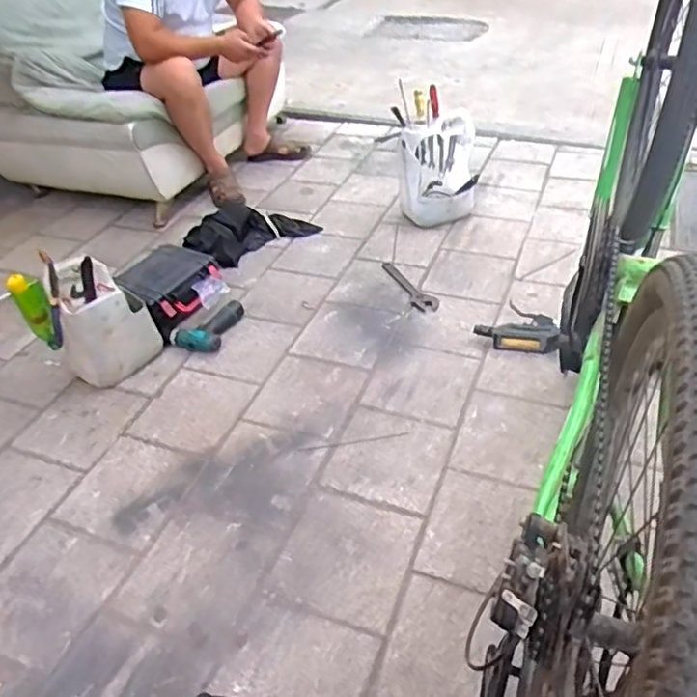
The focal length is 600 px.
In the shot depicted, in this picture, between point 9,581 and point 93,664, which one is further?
point 9,581

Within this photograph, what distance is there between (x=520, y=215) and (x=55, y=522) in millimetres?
1646

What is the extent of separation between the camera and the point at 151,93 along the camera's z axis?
6.568 ft

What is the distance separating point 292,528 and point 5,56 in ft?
6.10

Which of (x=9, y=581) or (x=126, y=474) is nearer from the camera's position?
(x=9, y=581)

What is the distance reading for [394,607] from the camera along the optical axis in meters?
1.04

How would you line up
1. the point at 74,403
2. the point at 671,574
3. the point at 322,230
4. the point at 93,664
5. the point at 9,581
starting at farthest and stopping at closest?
1. the point at 322,230
2. the point at 74,403
3. the point at 9,581
4. the point at 93,664
5. the point at 671,574

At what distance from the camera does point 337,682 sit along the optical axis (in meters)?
0.96

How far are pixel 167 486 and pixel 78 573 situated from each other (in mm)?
237

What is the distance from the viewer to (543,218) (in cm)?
201.3

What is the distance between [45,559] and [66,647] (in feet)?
0.60

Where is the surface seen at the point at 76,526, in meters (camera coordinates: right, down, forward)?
(-0.542, 0.355, 1.203)

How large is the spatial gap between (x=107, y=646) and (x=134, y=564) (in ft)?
0.53

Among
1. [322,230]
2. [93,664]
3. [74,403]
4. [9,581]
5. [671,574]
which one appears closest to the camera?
[671,574]

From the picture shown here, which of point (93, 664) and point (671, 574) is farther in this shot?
point (93, 664)

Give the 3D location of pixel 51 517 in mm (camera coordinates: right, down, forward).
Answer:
(-602, 344, 1224)

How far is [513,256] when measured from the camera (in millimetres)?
1834

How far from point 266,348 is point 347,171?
3.653 feet

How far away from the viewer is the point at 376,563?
3.649ft

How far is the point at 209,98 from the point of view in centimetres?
221.3

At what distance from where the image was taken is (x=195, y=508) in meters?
1.23

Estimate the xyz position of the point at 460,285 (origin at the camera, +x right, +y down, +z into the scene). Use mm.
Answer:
(325, -184, 1759)

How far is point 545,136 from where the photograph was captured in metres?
2.56
